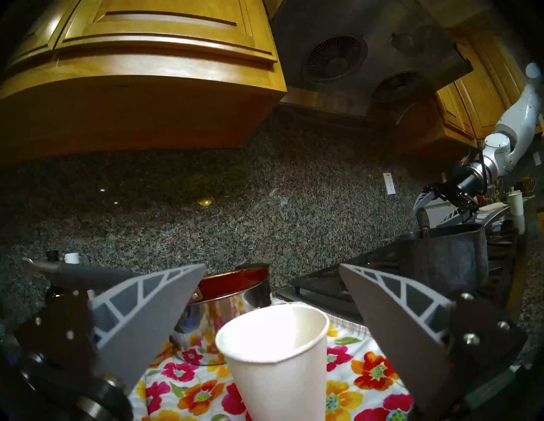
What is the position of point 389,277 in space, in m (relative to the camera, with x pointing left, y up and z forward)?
(-0.048, -0.027, 0.080)

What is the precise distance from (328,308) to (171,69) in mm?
511

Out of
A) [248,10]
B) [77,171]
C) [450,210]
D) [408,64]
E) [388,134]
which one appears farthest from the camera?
[388,134]

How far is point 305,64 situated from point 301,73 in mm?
42

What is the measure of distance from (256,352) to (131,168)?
0.533 meters

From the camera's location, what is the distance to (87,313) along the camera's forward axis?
51 mm

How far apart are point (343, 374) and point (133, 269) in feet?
1.609

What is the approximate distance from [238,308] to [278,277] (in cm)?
36.5

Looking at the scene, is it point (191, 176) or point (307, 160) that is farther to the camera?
point (307, 160)

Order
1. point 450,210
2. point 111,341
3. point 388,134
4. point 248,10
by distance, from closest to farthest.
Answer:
1. point 111,341
2. point 248,10
3. point 450,210
4. point 388,134

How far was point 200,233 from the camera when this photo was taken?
554 millimetres

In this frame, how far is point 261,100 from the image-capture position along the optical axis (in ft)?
1.395

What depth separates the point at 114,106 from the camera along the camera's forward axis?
0.333 m

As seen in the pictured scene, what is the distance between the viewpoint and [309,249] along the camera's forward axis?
71.2cm

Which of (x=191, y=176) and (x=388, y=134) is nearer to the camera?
(x=191, y=176)

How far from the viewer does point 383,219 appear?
932 mm

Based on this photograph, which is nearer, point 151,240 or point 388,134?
point 151,240

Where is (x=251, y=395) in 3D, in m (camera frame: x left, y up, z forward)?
(0.014, -0.127, 0.125)

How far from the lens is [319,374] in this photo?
0.133 metres

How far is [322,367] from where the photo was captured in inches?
5.39

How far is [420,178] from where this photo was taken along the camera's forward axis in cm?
117.6

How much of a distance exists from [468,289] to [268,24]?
0.630 meters

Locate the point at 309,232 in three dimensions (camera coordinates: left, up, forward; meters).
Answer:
(-0.135, -0.073, 0.724)
